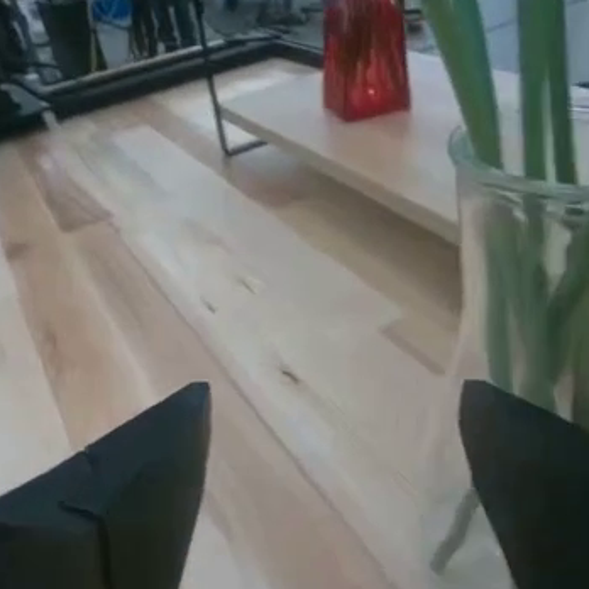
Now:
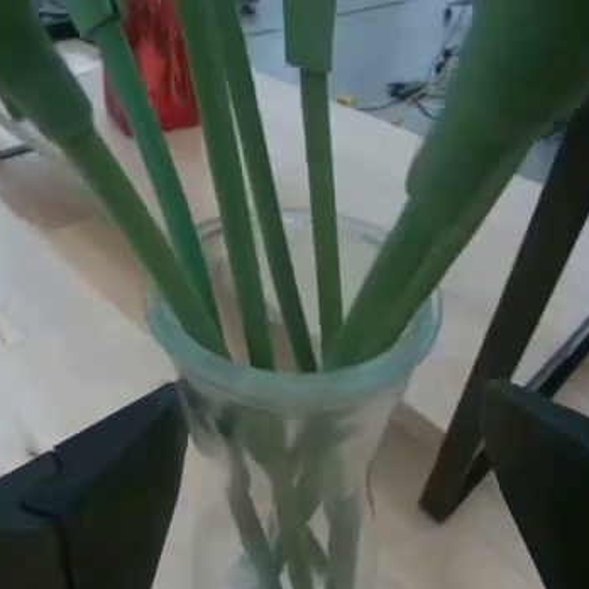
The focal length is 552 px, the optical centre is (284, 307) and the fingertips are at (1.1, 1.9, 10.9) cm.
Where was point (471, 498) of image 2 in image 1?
out of view
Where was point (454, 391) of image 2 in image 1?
out of view
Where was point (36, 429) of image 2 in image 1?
[286, 354]
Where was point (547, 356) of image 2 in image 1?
out of view
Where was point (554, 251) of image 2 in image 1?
out of view
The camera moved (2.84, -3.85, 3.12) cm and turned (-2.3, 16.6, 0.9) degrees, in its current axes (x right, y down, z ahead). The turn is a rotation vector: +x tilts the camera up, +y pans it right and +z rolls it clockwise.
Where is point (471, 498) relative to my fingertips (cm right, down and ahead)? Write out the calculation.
Match in image 1: out of view, so can't triangulate
Depth ≈ 21.8 cm
Right of the camera = (x - centre x) * depth / focal length = (471 - 284) * 21.8 / 552 = 7.4 cm
Down from the camera = (y - centre y) * depth / focal length = (498 - 307) * 21.8 / 552 = 7.5 cm
From the fingertips = (right, down, depth) - fingertips = (7.4, 7.5, 21.8) - (1.1, 1.9, 10.9) = (6.3, 5.6, 10.9) cm
Would closing now pinch that exact spot? no
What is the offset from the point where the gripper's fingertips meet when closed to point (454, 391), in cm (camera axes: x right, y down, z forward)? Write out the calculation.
Match in image 1: out of view, so can't triangulate
Depth ≈ 20.2 cm
Right of the camera = (x - centre x) * depth / focal length = (454 - 284) * 20.2 / 552 = 6.2 cm
Down from the camera = (y - centre y) * depth / focal length = (391 - 307) * 20.2 / 552 = 3.1 cm
From the fingertips = (right, down, depth) - fingertips = (6.2, 3.1, 20.2) - (1.1, 1.9, 10.9) = (5.1, 1.2, 9.3) cm
Would closing now pinch that exact spot? no
